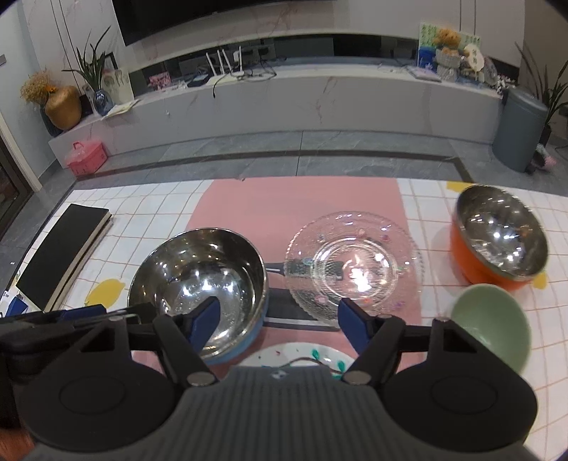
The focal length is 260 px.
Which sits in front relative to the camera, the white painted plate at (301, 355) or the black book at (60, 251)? white painted plate
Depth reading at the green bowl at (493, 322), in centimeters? 18.5
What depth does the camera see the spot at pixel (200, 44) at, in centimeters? 119.5
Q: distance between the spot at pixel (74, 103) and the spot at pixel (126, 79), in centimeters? 54.2
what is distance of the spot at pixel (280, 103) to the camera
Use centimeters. 121.7
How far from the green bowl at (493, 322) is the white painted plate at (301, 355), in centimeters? 19.1
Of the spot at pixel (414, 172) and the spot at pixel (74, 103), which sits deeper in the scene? spot at pixel (74, 103)
